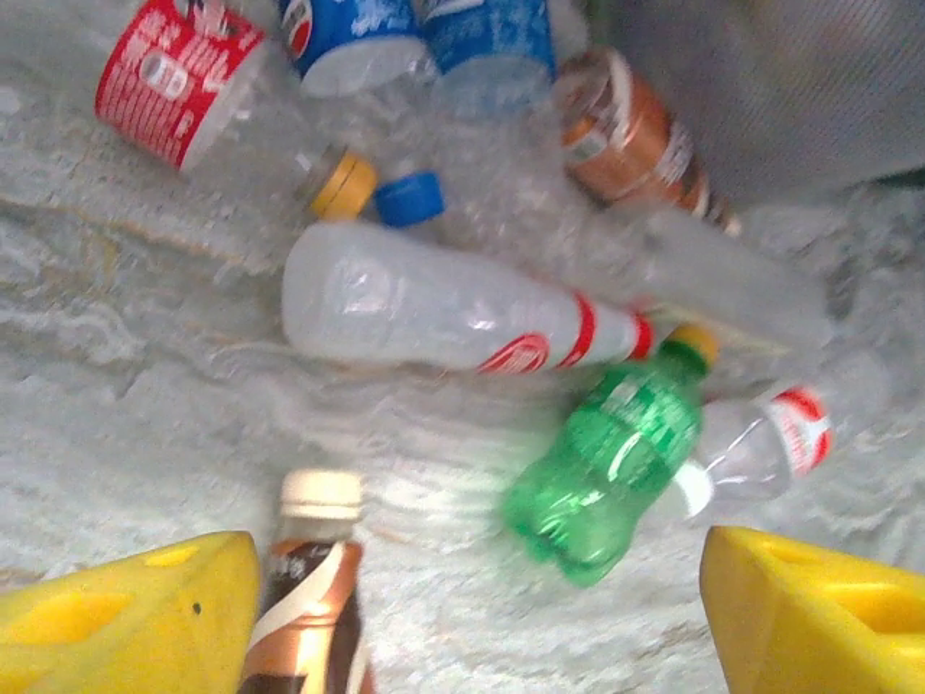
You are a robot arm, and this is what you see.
A hand reaching in from which edge of the photo is more likely to knock the brown Nescafe bottle seen at (307,649), right or left?
Answer: left
Quick one, camera's view: which side of the brown Nescafe bottle seen at (307,649) is farther from the gripper, right or left?
Answer: left
